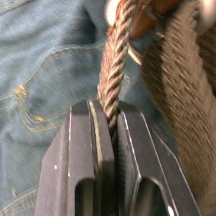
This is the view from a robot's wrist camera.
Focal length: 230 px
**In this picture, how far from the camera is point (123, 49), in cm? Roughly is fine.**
8 centimetres, roughly.

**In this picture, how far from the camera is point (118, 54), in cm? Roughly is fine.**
8 centimetres, roughly.

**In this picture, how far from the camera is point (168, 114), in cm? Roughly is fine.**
10 centimetres, roughly.

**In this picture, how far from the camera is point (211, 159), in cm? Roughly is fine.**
8 centimetres, roughly.

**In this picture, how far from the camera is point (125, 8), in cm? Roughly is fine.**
8 centimetres, roughly.

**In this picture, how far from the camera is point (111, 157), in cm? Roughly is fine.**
7 centimetres, roughly.

